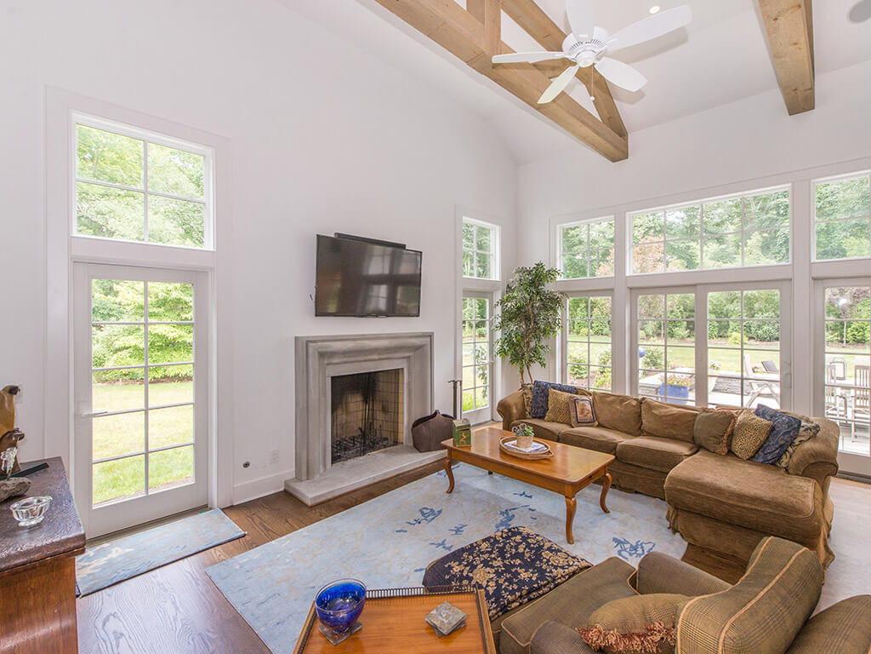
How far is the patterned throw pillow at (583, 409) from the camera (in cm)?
418.4
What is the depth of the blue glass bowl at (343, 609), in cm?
137.4
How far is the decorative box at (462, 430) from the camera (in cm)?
348.2
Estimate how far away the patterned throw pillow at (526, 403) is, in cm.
457.0
